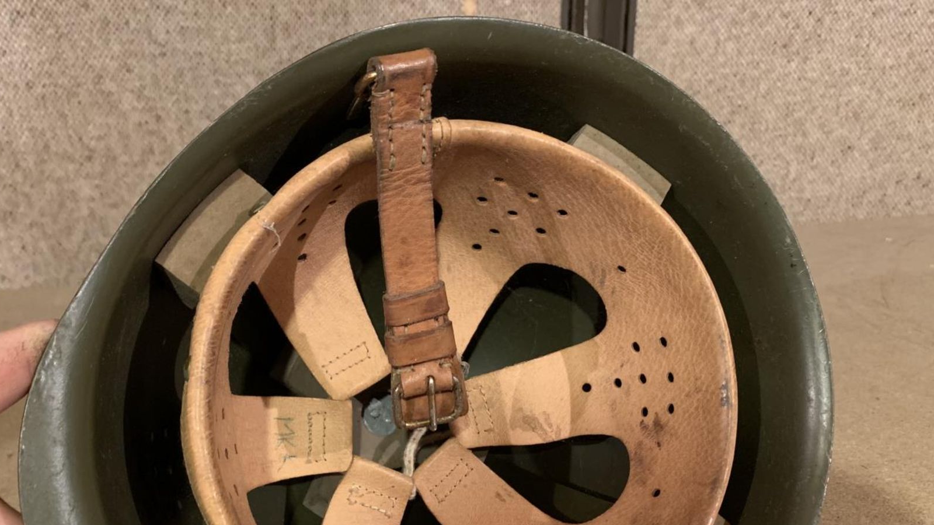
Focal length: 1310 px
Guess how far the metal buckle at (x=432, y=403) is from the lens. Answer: Approximately 18.1 inches.
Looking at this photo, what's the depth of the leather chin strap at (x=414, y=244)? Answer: It's about 16.7 inches away.
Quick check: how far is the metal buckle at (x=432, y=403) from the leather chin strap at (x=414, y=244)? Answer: I'd say 2.5 inches.
